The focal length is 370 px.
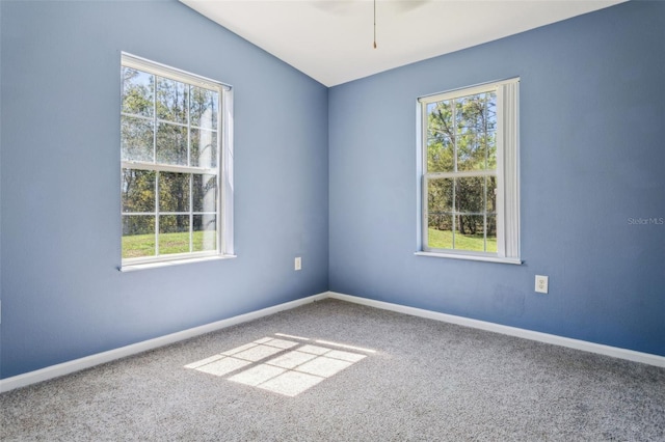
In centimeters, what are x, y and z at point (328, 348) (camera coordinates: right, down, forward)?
(-3, 97, 282)

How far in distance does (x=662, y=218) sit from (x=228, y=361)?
121 inches

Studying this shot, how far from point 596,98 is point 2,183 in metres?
3.89

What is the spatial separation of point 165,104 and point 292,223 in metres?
1.65

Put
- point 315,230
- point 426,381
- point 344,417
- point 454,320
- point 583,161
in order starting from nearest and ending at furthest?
point 344,417 → point 426,381 → point 583,161 → point 454,320 → point 315,230

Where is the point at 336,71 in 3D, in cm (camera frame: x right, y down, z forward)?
(4, -158, 389)

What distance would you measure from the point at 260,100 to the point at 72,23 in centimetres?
155

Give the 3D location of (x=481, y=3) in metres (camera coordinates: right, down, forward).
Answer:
(1.08, -1.57, 2.66)

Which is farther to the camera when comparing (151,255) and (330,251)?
(330,251)

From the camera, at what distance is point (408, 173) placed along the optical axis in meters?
3.65

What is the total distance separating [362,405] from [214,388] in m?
0.87

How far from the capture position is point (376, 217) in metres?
3.94

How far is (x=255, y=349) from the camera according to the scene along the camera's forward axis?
9.15 feet

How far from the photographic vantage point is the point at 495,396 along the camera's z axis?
2.07m

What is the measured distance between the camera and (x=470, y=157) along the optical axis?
334cm

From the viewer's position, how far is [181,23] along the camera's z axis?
2938 millimetres

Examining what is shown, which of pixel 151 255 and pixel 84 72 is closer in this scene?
pixel 84 72

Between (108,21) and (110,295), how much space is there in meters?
1.89

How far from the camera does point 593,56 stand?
8.77 ft

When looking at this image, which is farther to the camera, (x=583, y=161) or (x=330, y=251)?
(x=330, y=251)

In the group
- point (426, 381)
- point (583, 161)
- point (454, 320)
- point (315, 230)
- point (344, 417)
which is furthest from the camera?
point (315, 230)

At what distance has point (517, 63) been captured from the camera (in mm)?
3000

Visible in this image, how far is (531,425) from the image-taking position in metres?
1.80
